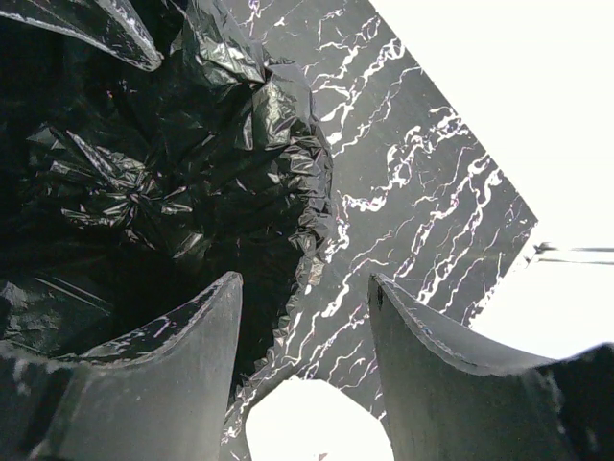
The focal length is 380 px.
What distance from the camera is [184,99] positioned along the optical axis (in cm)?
20.8

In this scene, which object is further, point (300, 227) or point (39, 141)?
point (39, 141)

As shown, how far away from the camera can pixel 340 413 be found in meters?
0.41

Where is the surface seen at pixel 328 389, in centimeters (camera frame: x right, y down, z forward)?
(2.2, 19.5, 47.3)

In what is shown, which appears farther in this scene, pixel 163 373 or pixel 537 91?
pixel 537 91

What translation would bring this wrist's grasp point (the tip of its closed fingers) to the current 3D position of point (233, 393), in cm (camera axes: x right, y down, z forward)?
(-3.4, 5.5, 2.7)

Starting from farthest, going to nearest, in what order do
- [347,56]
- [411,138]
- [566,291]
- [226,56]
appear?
[566,291]
[411,138]
[347,56]
[226,56]

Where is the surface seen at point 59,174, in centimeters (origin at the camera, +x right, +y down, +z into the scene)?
(-21.4, -5.1, 31.7)

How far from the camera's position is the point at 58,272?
0.23 metres

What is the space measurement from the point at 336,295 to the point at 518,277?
0.34m

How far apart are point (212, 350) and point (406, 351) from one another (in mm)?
51

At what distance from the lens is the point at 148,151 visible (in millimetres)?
316

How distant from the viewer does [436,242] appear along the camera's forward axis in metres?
0.56

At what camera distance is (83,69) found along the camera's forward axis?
23.0cm

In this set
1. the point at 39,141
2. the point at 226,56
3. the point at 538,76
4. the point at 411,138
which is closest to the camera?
the point at 226,56

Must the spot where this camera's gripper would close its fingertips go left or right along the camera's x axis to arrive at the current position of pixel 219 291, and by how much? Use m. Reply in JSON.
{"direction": "left", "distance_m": 0.028}

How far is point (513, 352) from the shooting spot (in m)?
0.07

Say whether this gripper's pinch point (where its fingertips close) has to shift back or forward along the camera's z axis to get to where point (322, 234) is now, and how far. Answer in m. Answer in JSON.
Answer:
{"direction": "forward", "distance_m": 0.041}

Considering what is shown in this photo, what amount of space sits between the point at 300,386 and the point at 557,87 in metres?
0.48

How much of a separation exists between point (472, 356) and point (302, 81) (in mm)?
149

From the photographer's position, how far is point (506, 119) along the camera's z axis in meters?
0.53

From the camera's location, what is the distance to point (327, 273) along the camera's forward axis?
1.615 feet

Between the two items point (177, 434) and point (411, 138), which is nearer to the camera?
point (177, 434)

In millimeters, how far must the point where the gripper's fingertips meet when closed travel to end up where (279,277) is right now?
49

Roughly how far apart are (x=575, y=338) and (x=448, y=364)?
58.8 centimetres

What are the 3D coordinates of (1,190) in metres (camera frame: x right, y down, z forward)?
(-0.235, -0.033, 0.282)

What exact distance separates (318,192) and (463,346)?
0.403 feet
